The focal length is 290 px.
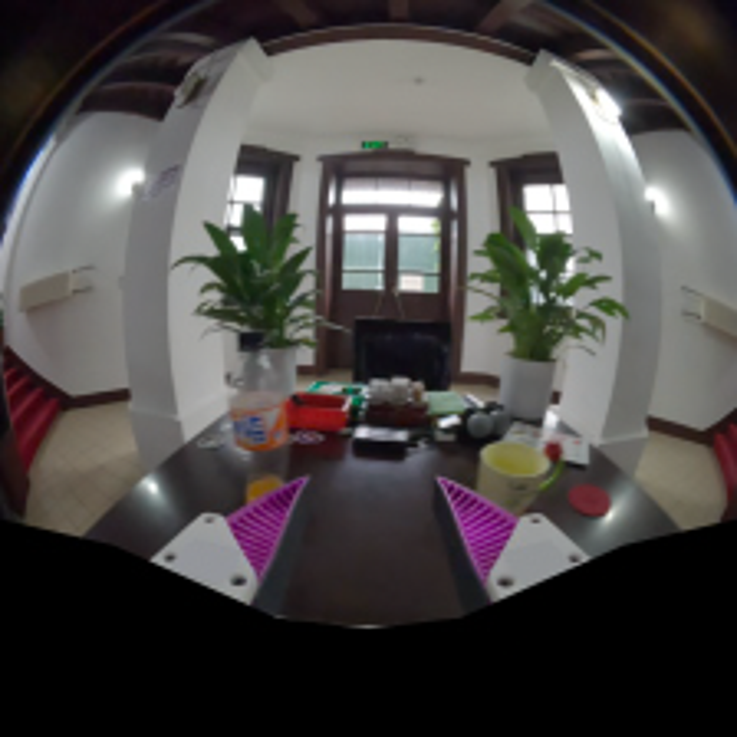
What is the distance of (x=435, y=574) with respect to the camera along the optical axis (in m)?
0.24

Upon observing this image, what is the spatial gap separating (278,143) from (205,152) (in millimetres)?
2611

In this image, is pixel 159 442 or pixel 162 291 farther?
pixel 159 442

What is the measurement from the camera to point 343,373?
3989mm

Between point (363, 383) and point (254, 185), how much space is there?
3.63 meters

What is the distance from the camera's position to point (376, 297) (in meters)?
3.94

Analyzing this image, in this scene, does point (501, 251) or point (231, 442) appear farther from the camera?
point (501, 251)

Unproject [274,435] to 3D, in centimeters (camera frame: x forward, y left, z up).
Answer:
(28.7, 10.1, -7.3)

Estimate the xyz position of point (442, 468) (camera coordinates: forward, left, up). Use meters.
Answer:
(0.469, -0.126, -0.178)

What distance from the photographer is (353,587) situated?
229mm

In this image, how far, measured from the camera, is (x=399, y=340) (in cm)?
115.3

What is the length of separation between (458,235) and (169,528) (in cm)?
377.4

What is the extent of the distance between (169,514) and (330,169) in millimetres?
4023

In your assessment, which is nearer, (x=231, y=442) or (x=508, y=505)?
(x=508, y=505)

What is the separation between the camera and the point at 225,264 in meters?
0.56

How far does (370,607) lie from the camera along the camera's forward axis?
0.20 m

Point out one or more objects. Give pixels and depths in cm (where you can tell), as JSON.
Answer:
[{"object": "red container", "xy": [317, 416], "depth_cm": 60.4}, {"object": "yellow-green cup", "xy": [514, 465], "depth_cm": 34.9}, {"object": "small white bottle", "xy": [560, 432], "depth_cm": 58.0}, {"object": "red lid", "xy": [590, 501], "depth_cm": 31.4}, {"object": "doorway", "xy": [396, 248], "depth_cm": 373.4}, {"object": "clear plastic bottle", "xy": [258, 409]}]

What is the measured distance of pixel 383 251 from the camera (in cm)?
378.2
